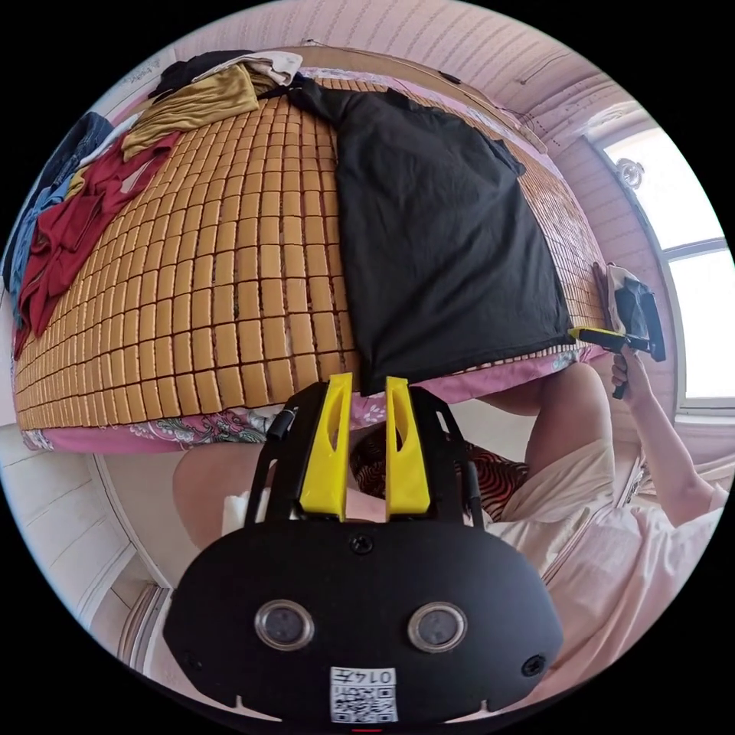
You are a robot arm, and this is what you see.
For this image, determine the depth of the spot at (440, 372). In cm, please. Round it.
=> 25 cm
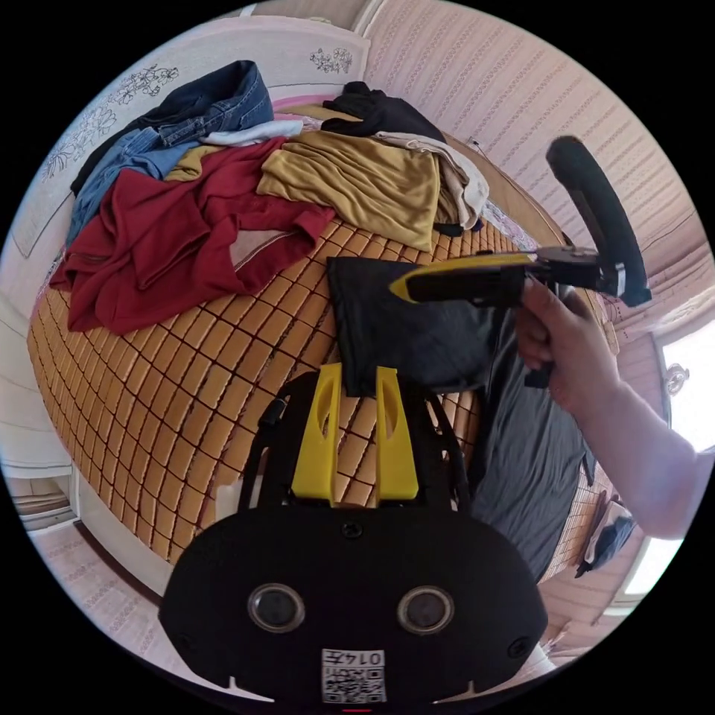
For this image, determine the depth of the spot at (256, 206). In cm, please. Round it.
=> 22 cm
